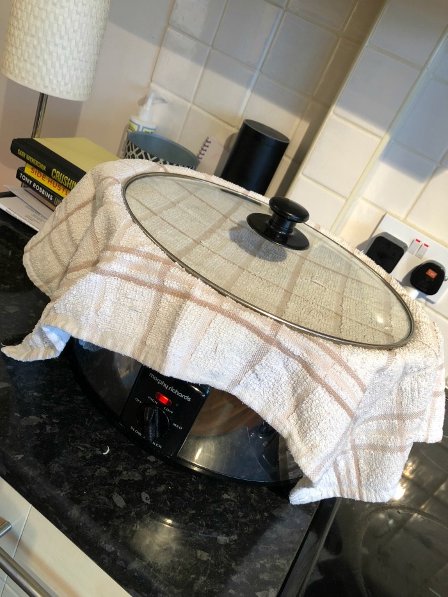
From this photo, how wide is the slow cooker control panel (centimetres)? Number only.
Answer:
7.6
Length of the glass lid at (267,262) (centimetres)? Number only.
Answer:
34.5
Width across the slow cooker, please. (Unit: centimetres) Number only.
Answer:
33.1
